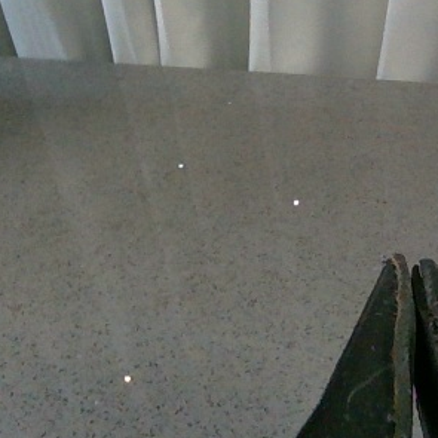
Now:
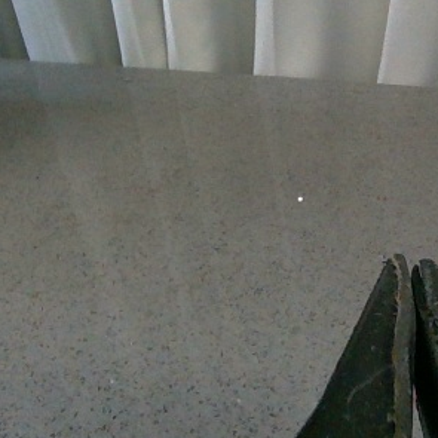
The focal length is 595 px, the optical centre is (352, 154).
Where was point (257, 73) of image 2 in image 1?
[252, 69]
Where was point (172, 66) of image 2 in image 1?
[165, 62]
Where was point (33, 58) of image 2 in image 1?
[21, 55]
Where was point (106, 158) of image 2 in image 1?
[94, 160]
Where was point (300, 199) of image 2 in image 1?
[296, 203]
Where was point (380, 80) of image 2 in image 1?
[380, 76]
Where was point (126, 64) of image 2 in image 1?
[117, 61]
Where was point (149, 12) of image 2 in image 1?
[139, 7]
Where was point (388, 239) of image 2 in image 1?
[388, 246]
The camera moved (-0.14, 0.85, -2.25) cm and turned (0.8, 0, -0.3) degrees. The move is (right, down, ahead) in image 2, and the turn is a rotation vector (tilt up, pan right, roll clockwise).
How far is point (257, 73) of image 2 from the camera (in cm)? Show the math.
Same point in image 1: (252, 69)
Lens distortion: small
Corrected for the turn = (252, 69) rotated by (-0.8, 0, 0.3) degrees = (253, 77)
Shift in x = 253 - 257 = -4 px, too small to triangulate
Estimated depth ~ 74.4 cm
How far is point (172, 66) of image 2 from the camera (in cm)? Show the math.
Same point in image 1: (165, 62)
Lens distortion: small
Corrected for the turn = (165, 62) rotated by (-0.8, 0, 0.3) degrees = (166, 70)
Shift in x = 166 - 172 = -6 px, too small to triangulate
Estimated depth ~ 74.8 cm
